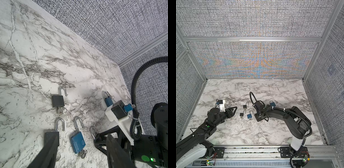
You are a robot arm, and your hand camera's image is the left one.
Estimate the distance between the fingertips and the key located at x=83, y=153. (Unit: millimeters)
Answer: 189 mm.
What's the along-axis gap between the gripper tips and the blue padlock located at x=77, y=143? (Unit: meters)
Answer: 0.088 m.
